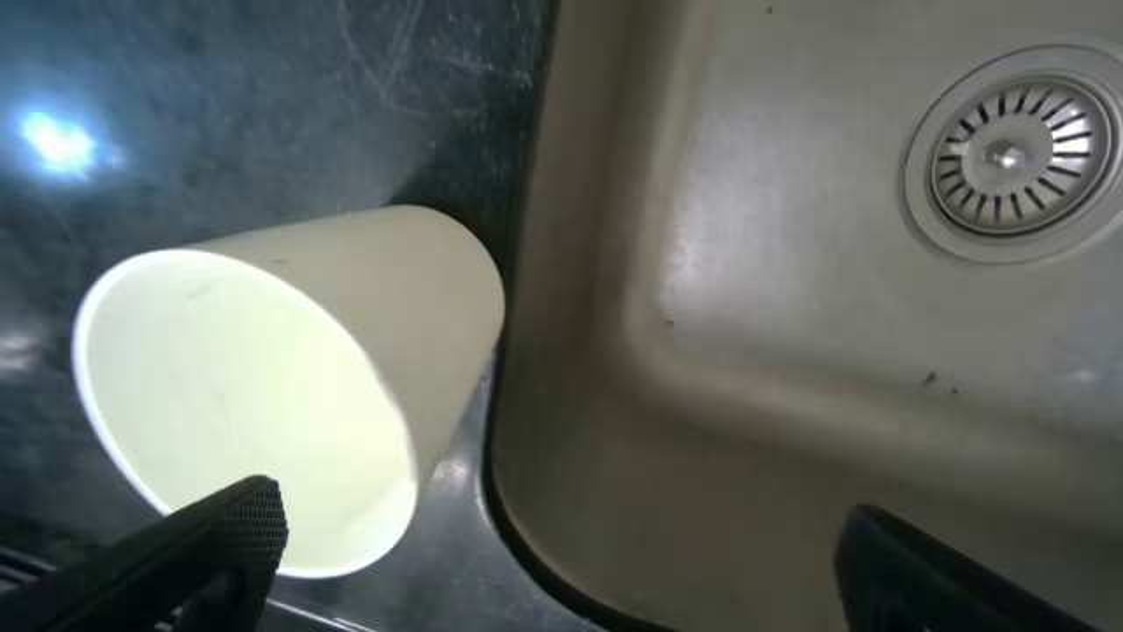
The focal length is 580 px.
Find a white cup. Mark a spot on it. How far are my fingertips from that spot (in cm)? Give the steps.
Where the fingertips would meet: pixel (560, 525), depth: about 9.7 cm
White cup: pixel (341, 304), depth: about 10.0 cm
Forward = object depth - fingertip depth = 10.0 - 9.7 = 0.3 cm
Right of the fingertips: about -3.8 cm
Down from the fingertips: about -3.8 cm
Straight-line distance = sqrt(forward^2 + right^2 + down^2) = sqrt(0.3^2 + (-3.8)^2 + (-3.8)^2) = 5.4 cm
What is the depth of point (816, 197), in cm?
32.2
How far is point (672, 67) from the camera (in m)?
0.304
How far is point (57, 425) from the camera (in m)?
0.265
